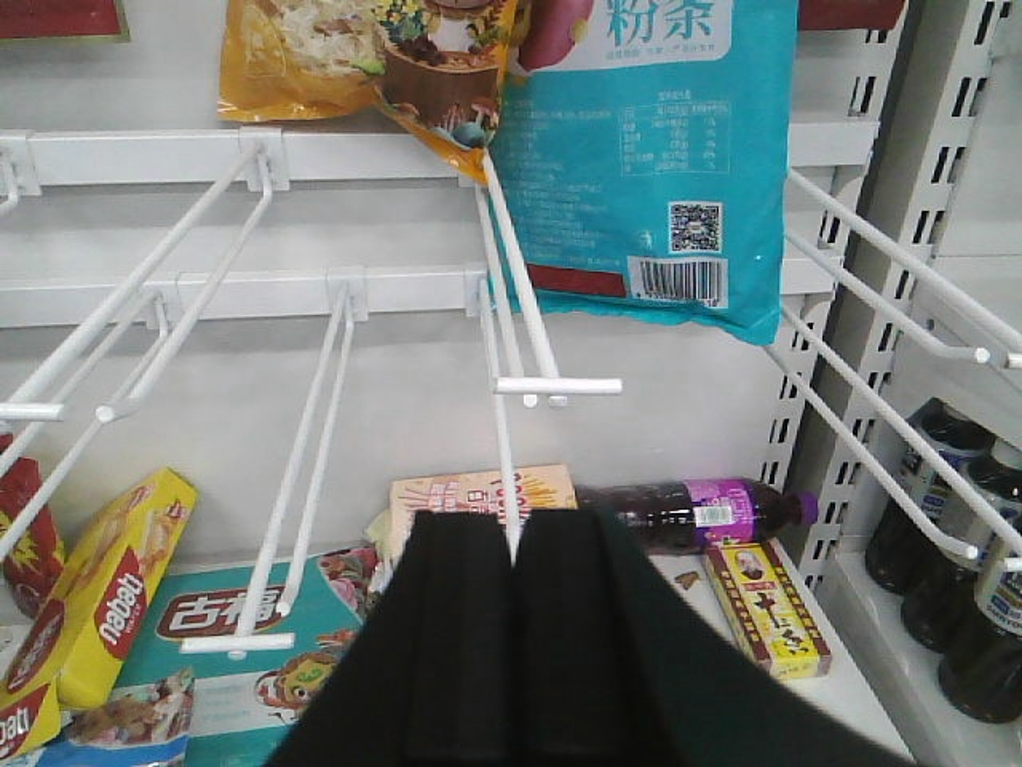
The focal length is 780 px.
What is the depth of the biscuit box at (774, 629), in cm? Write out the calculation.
Actual span ≈ 11.8 cm
Endpoints: (732, 546), (798, 677)
Span in pixels = √((798 − 732)² + (677 − 546)²) = 147 px
Distance = focal length × actual span / span in pixels = 780 × 11.8 / 147 = 62.6 cm
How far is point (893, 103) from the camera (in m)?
0.593
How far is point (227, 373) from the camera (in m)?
0.600
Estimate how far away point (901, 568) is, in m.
0.697
